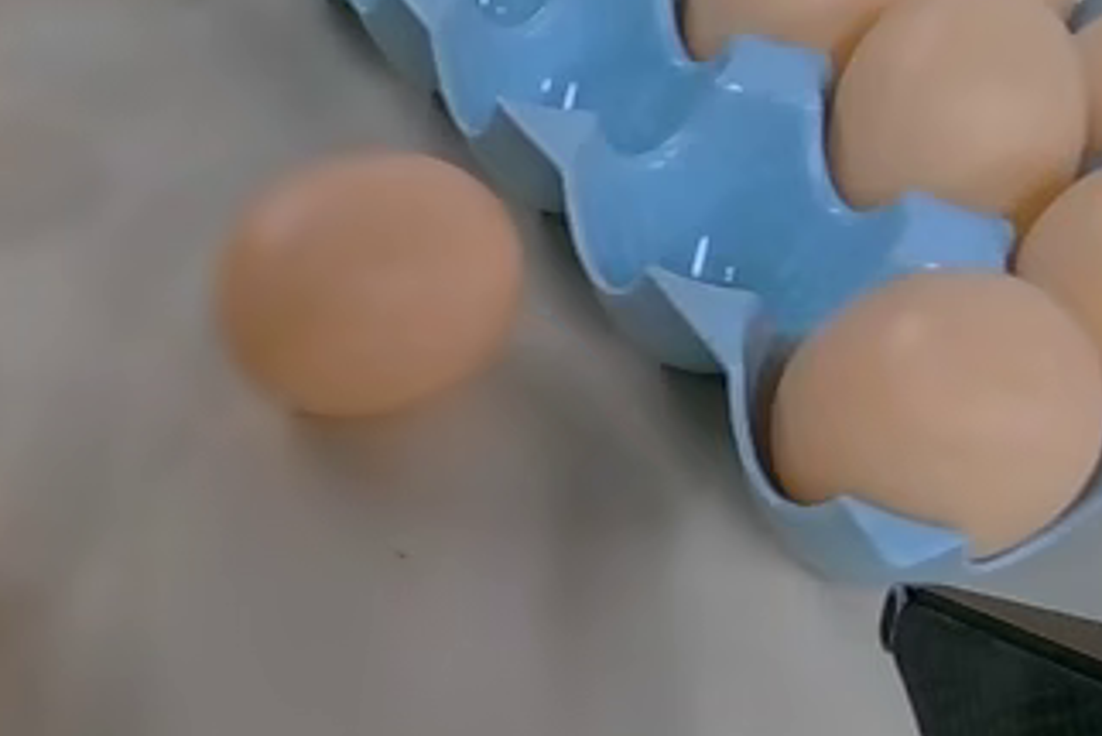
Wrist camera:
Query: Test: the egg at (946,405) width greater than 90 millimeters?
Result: No.
